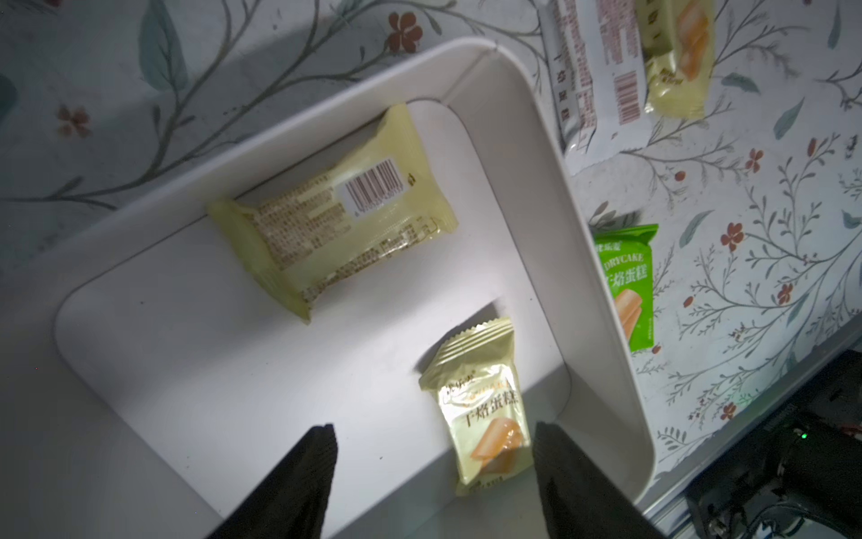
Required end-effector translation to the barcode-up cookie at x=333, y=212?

Left 3.7 centimetres; up 5.4 centimetres; forward 5.0 centimetres.

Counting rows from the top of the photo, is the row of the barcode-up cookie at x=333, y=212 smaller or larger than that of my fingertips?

Smaller.

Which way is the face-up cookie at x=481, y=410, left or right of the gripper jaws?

Right.

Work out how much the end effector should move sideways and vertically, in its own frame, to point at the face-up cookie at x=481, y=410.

Right 2.5 centimetres; down 3.7 centimetres.

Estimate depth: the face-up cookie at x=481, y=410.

14.9 centimetres.

